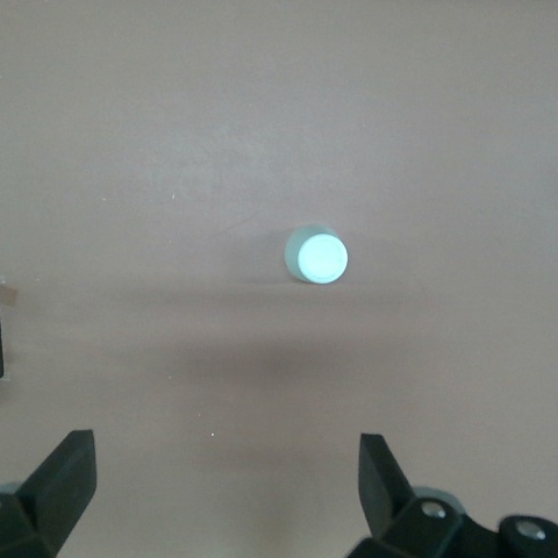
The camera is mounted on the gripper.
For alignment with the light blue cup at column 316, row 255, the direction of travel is right.
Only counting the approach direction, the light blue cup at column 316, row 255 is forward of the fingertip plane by 34.2 centimetres.
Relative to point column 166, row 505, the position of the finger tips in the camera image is higher.
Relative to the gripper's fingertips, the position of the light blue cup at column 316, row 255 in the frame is higher.
